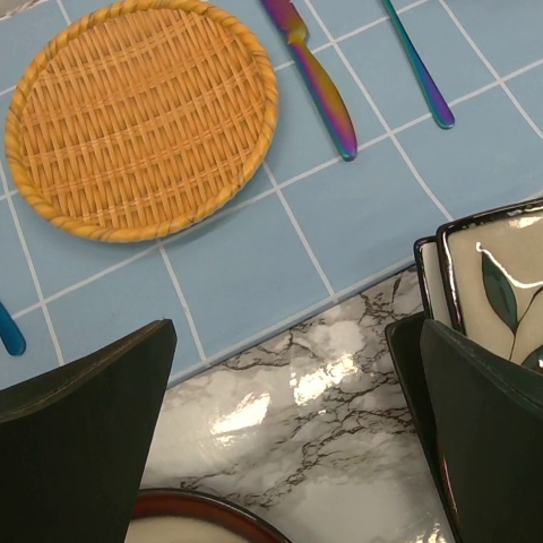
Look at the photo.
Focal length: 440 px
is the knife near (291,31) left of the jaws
Yes.

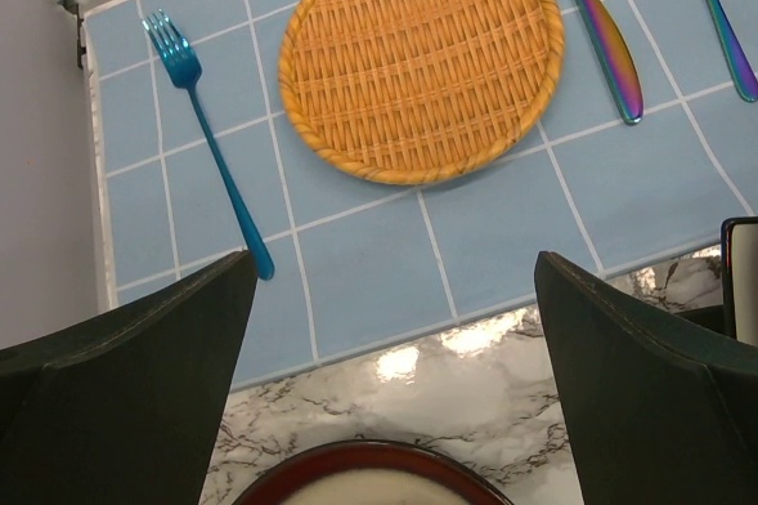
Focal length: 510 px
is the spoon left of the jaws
No.

